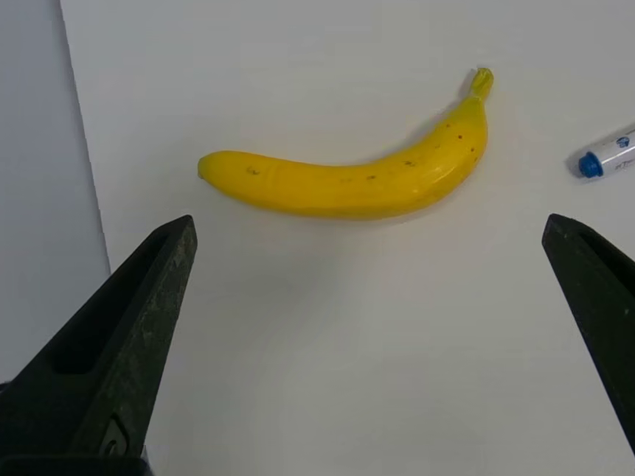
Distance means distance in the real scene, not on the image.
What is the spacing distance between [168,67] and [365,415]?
29.6 centimetres

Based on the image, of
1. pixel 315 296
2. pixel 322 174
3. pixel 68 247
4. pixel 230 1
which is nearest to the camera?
pixel 322 174

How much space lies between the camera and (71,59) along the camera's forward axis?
40.8 cm

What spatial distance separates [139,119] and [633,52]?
342 millimetres

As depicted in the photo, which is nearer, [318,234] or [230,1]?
[318,234]

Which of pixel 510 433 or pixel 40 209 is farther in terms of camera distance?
pixel 40 209

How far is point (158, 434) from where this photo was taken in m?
0.353

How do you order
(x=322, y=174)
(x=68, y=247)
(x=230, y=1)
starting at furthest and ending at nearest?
1. (x=68, y=247)
2. (x=230, y=1)
3. (x=322, y=174)

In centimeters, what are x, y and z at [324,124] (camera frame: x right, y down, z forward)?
(0.5, -7.7, 32.7)

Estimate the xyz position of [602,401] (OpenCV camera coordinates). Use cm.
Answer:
(16.1, 9.2, 25.9)

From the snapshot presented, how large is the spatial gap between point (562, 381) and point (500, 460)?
59mm

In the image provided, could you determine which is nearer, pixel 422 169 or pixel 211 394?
pixel 422 169

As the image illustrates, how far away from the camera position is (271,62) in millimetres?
344

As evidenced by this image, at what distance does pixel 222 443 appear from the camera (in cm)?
33.5

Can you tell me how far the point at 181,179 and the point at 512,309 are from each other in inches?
9.84

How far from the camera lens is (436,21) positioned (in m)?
0.306

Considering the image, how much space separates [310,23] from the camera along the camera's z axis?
0.336 metres

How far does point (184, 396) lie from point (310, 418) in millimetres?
99

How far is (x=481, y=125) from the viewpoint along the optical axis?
268 mm

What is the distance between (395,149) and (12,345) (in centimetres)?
36.1

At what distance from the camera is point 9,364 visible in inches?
16.24

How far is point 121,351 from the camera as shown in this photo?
0.259 ft

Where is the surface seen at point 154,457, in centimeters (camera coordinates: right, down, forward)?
(-12.0, 16.3, 35.3)
